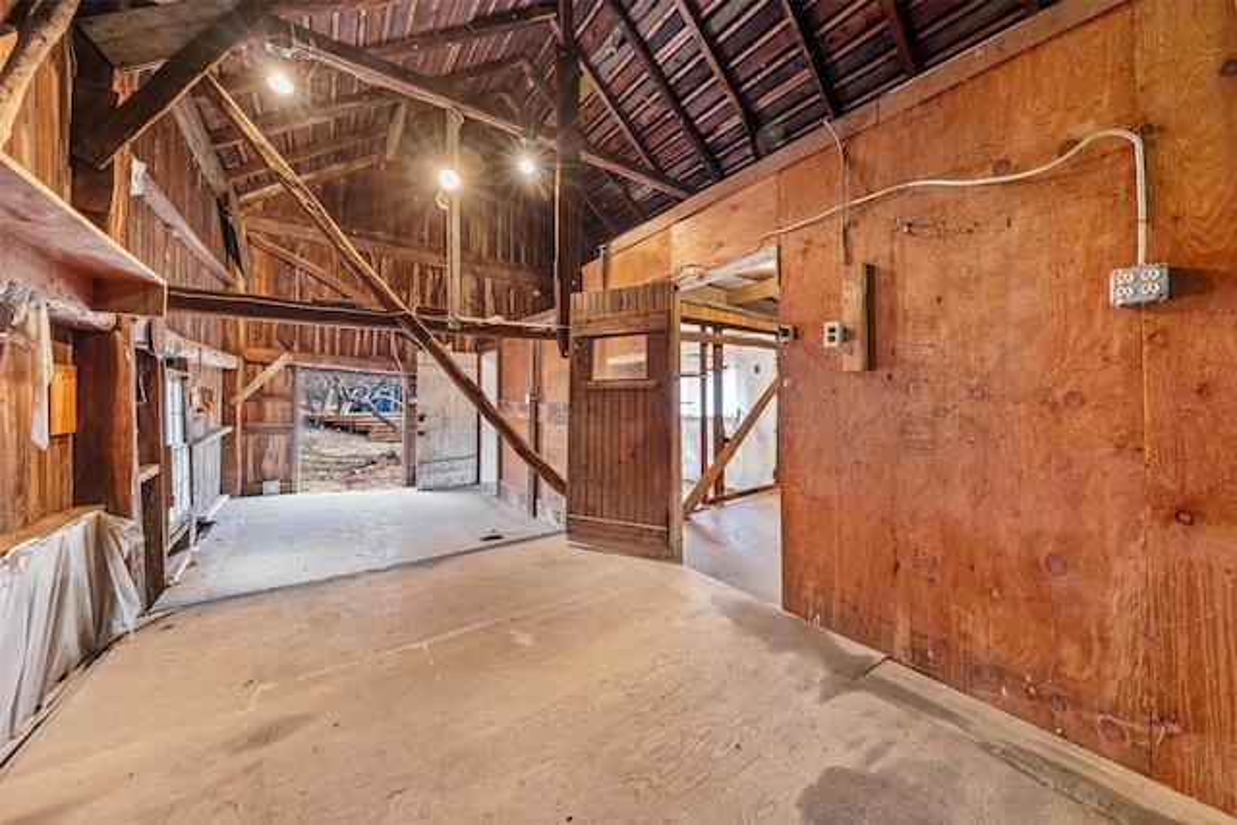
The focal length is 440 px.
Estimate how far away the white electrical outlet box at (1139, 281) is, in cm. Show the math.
Endpoints: (1108, 289), (1169, 280)
Real size ≈ 19.6 cm
Size in the image = √((1169 − 1108)² + (289 − 280)²) = 62 px
Depth = focal length × real size / size in the image = 440 × 19.6 / 62 = 139.1 cm
